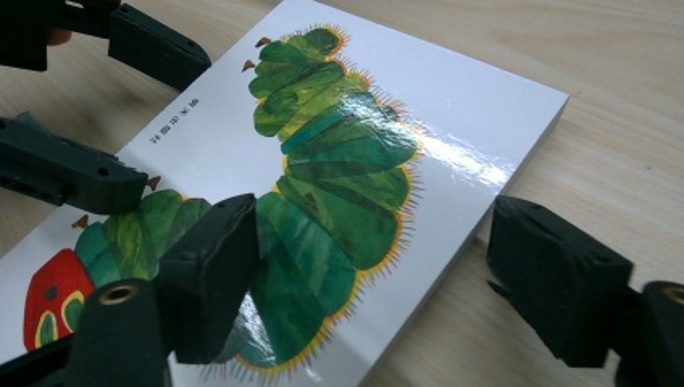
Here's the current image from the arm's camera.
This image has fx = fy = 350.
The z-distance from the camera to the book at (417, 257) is 3.8 inches.
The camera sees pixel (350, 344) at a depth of 3.5 inches.
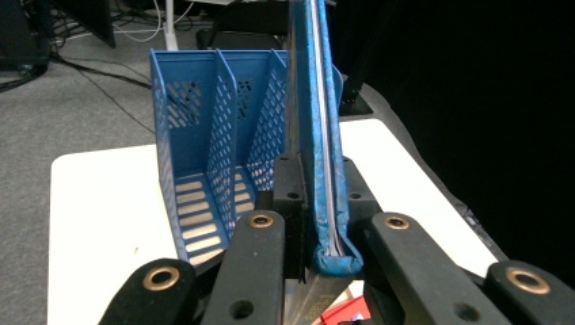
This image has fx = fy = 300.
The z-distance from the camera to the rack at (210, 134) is 19.6 inches.
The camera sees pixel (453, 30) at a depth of 54.4 inches.
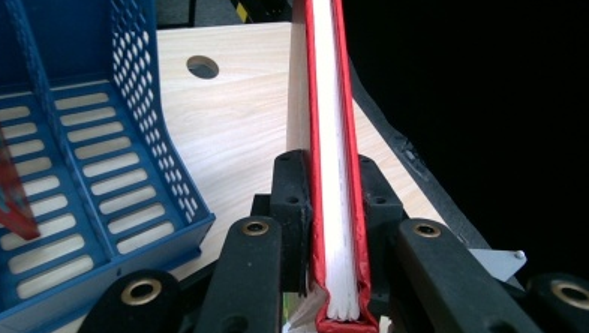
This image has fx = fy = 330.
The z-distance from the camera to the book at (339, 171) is 3.5 inches.
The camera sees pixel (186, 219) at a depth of 14.1 inches.
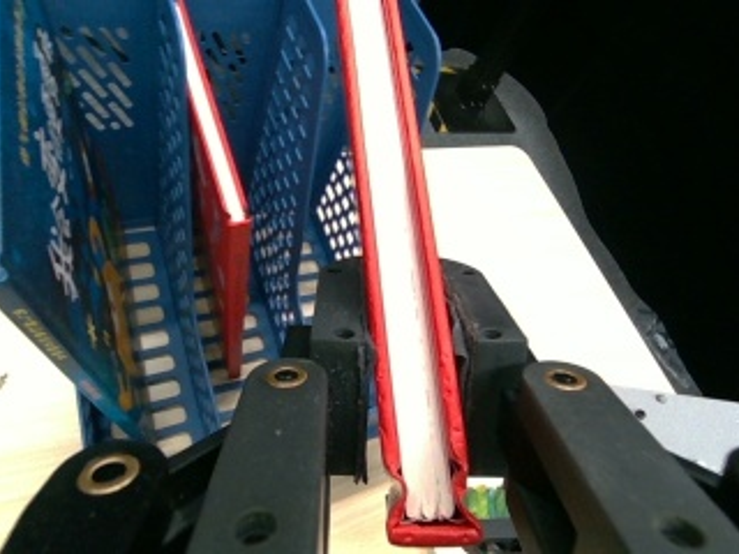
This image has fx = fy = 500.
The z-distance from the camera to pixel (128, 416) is 11.7 inches.
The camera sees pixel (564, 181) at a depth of 66.3 inches.
